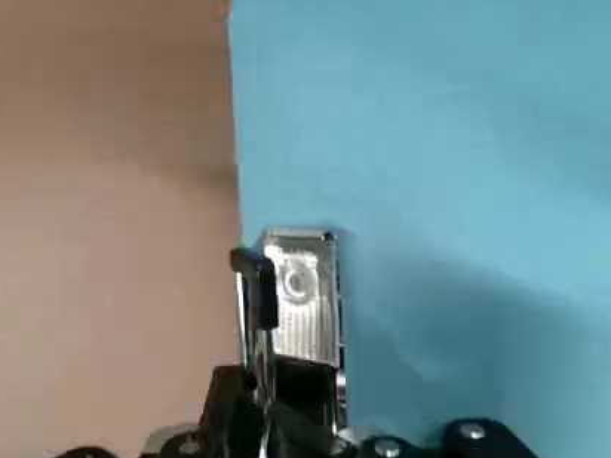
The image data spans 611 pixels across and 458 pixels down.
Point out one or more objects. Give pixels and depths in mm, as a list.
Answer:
- blue board [519, 101]: 116 mm
- silver clip [306, 295]: 135 mm

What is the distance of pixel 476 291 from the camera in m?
0.125

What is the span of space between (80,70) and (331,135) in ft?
0.474

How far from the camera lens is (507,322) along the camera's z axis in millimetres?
123

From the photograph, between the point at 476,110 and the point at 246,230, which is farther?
the point at 246,230

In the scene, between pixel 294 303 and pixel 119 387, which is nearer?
pixel 294 303

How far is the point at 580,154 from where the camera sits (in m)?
0.114

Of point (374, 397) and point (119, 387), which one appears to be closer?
point (374, 397)

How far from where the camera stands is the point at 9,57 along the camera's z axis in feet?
0.772

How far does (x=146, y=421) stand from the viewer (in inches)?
9.68

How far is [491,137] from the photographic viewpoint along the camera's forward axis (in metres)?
0.119

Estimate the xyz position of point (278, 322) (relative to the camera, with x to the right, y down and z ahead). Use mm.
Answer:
(-6, 22, 135)

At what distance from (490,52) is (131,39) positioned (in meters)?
0.153

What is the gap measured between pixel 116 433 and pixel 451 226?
19.2 centimetres

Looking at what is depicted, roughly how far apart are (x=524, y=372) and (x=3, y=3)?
24.0 cm

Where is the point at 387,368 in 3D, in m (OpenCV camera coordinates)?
(0.018, 0.031, 0.131)

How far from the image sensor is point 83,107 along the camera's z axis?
230mm

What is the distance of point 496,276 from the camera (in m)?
0.123
